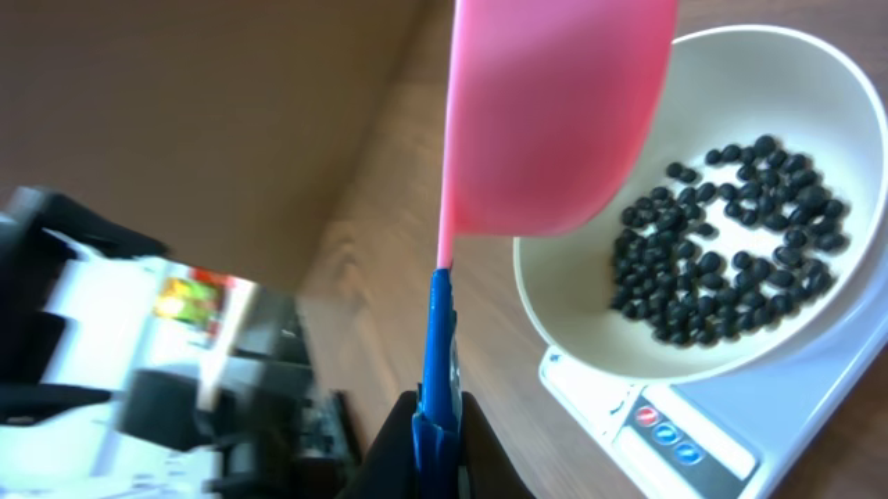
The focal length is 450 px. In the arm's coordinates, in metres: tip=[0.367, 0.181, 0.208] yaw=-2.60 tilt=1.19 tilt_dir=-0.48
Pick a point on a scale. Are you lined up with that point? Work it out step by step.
Scale: at (688, 435)
Where the gripper would land if it went straight down: (788, 455)
Offset right in the image ≈ -0.043 m
Offset up in the image ≈ 0.011 m
Image right, in the arm's axes = (cos(yaw), sin(yaw)) = (cos(-2.60), sin(-2.60)) = (-0.857, -0.516)
Image up, in the arm's axes = (-sin(yaw), cos(yaw)) = (0.516, -0.857)
Move = offset right × image right + offset up × image up = -0.043 × (-0.857, -0.516) + 0.011 × (0.516, -0.857) = (0.043, 0.013) m
Goal = tip + move = (0.367, 0.181) + (0.043, 0.013) = (0.410, 0.194) m
Length of the move = √(0.043² + 0.013²) = 0.045 m
Lined up (within 0.02 m)? 0.045 ≥ 0.02, so no
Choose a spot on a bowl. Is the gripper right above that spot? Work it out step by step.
Bowl: at (759, 81)
Where the gripper would land if it went straight down: (788, 455)
Offset right in the image ≈ 0.054 m (as if seen from straight overhead; perspective puts the point's pixel left of the landing spot)
Offset up in the image ≈ 0.151 m
Image right, in the arm's axes = (cos(yaw), sin(yaw)) = (cos(-2.60), sin(-2.60)) = (-0.857, -0.516)
Image up, in the arm's axes = (-sin(yaw), cos(yaw)) = (0.516, -0.857)
Move = offset right × image right + offset up × image up = 0.054 × (-0.857, -0.516) + 0.151 × (0.516, -0.857) = (0.032, -0.157) m
Goal = tip + move = (0.367, 0.181) + (0.032, -0.157) = (0.399, 0.024) m
Length of the move = √(0.032² + (-0.157)²) = 0.160 m
Lined up (within 0.02 m)? 0.160 ≥ 0.02, so no
